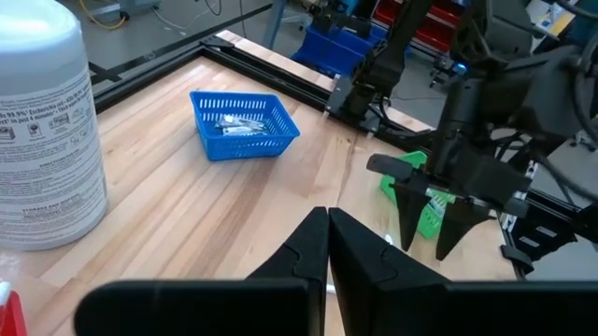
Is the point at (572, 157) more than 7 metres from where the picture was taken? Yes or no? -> No
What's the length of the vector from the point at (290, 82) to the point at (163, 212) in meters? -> 0.445
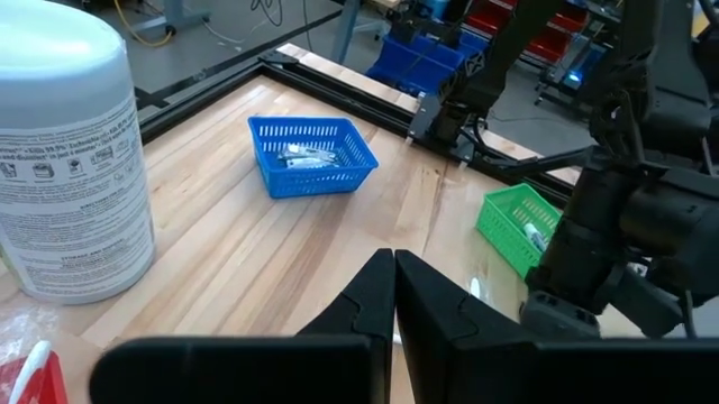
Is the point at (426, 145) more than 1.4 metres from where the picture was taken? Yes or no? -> No
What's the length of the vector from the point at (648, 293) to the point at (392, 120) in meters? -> 0.482
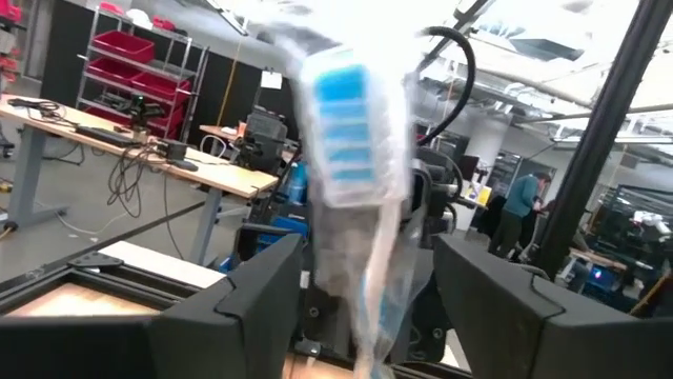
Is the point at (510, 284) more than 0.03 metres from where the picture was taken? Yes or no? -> Yes
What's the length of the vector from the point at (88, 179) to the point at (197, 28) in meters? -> 2.597
